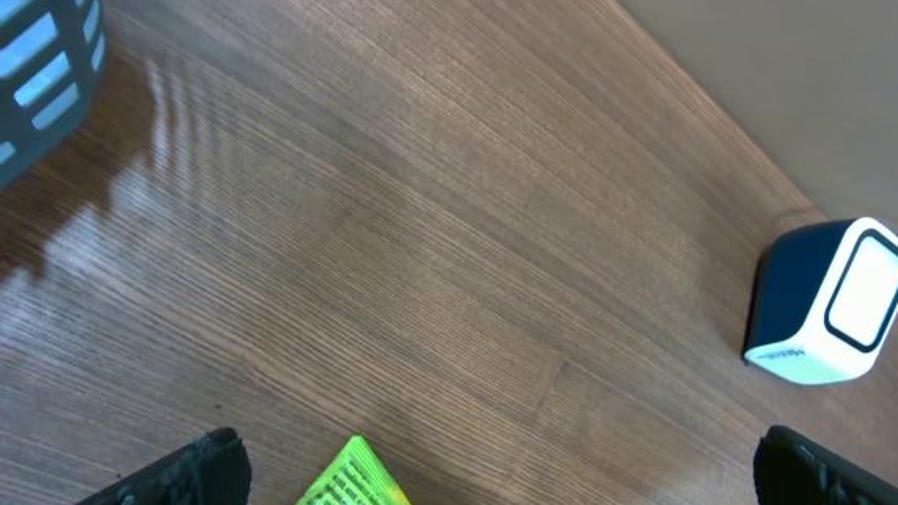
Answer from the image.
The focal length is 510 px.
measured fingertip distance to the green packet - 0.167 meters
